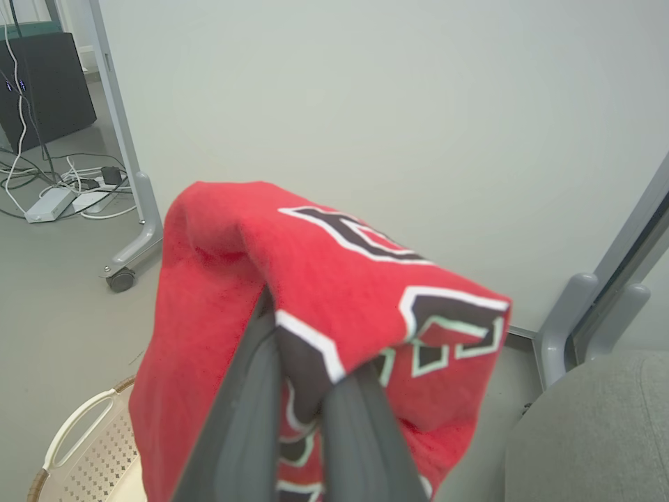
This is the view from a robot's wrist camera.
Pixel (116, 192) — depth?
116.6 centimetres.

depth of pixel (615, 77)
44.2 centimetres.

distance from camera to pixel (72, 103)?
163.3 centimetres.

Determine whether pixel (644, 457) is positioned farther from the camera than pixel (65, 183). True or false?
False.

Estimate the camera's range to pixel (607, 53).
43.1 centimetres.

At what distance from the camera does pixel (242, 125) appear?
64.0 centimetres.

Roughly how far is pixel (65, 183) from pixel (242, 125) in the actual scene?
97.2 centimetres.

